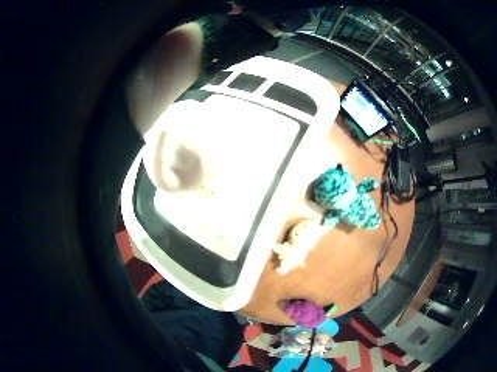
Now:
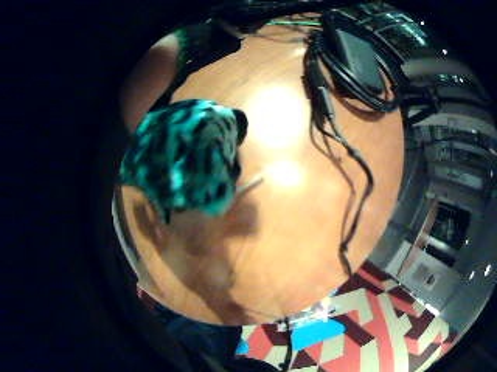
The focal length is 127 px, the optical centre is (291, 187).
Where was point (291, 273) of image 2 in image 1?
[354, 277]
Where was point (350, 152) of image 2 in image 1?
[391, 219]
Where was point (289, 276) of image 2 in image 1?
[352, 279]
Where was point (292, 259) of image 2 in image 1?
[358, 267]
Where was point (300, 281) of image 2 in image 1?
[355, 285]
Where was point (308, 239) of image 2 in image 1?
[367, 257]
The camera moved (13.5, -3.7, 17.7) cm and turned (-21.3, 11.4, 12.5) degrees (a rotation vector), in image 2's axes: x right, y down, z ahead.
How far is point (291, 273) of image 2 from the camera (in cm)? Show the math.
Same point in image 1: (354, 277)
Lens distortion: too large to triangulate
Depth ~ 15.5 cm
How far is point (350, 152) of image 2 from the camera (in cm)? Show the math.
Same point in image 1: (391, 219)
Lens distortion: too large to triangulate
Depth ~ 10.7 cm
